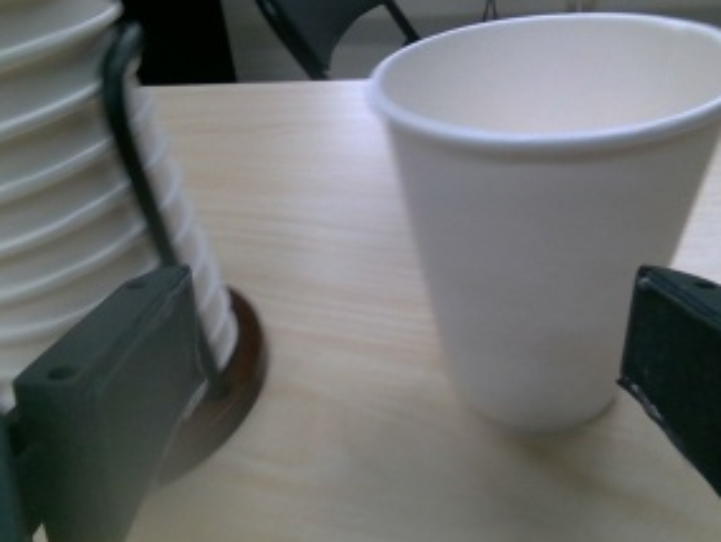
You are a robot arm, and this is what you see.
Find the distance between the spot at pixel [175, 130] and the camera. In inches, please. Approximately 18.1 inches.
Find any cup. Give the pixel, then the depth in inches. [560, 211], 4.8 inches
